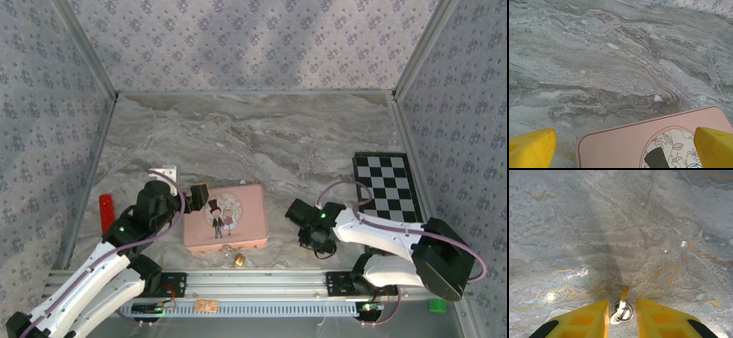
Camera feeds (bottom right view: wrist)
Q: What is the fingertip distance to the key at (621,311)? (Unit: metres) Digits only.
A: 0.009
